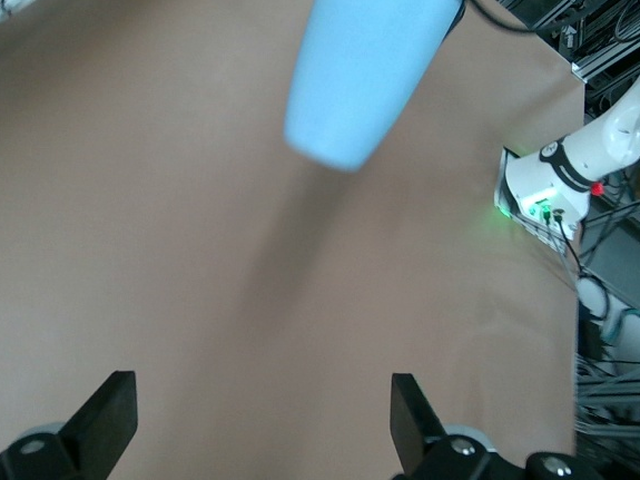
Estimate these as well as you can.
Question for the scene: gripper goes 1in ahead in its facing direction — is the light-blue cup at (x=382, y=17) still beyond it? yes
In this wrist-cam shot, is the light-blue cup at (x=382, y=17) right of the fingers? yes
